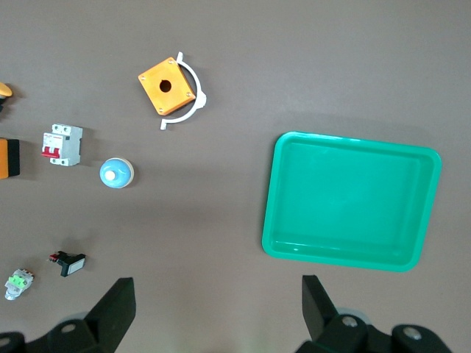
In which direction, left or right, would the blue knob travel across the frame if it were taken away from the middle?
Left.
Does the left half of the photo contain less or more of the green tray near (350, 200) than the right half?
Less.
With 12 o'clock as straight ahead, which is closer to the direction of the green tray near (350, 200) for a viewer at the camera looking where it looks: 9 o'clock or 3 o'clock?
3 o'clock.
